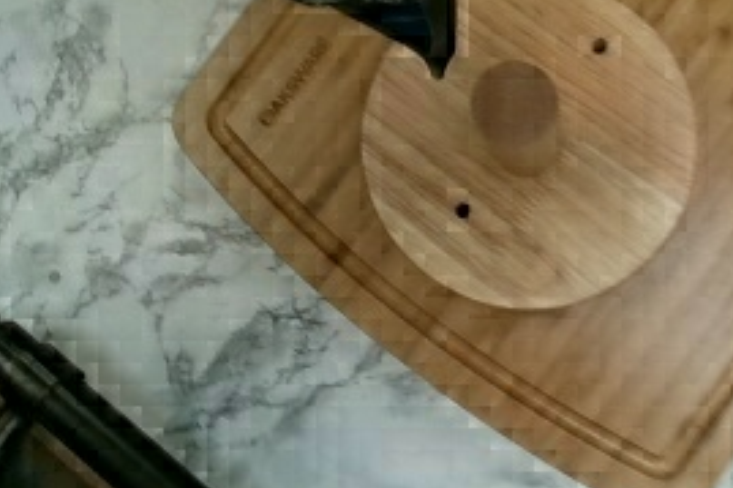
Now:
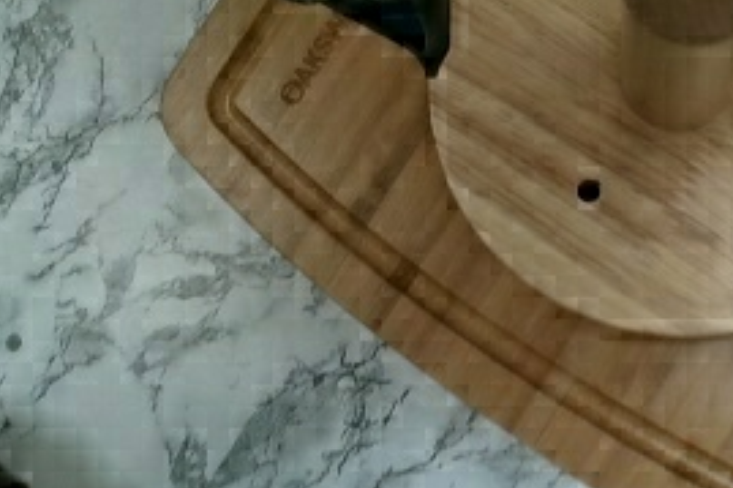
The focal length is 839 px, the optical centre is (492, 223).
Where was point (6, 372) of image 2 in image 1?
[48, 297]
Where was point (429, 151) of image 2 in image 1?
[359, 172]
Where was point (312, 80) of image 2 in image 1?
[282, 110]
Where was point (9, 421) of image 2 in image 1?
[50, 332]
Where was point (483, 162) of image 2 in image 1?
[395, 185]
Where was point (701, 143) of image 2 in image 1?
[536, 185]
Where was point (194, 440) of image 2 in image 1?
[185, 354]
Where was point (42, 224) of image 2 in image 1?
[78, 192]
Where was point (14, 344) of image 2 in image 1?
[55, 278]
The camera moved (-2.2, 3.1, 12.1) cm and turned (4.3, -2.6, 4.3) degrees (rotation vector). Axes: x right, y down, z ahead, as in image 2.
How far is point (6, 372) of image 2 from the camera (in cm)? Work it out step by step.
In image 1: (48, 297)
Lens distortion: small
With the camera's turn undone = (48, 297) rotated by (-4.3, 2.6, -4.3) degrees = (100, 390)
Parallax in x = 100 - 6 = 94 px
Pixels from centre = 100 - 492 = -392 px
Depth = (focal length * move right - pixels from centre * move ahead) / parallax = (839 * (-2.2) - (-392) * 12.1) / 94 = (-1845.8 - (-4743.2)) / 94 = 2897.4 / 94 = 30.8 cm
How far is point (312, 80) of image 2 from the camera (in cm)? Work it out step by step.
In image 1: (282, 110)
Lens distortion: small
With the camera's turn undone = (282, 110) rotated by (-4.3, 2.6, -4.3) degrees = (318, 189)
Parallax in y = 189 - 80 = 109 px
Pixels from centre = 189 - 223 = -34 px
Depth = (focal length * move down - pixels from centre * move ahead) / parallax = (839 * 3.1 - (-34) * 12.1) / 109 = (2600.9 - (-411.4)) / 109 = 3012.3 / 109 = 27.6 cm
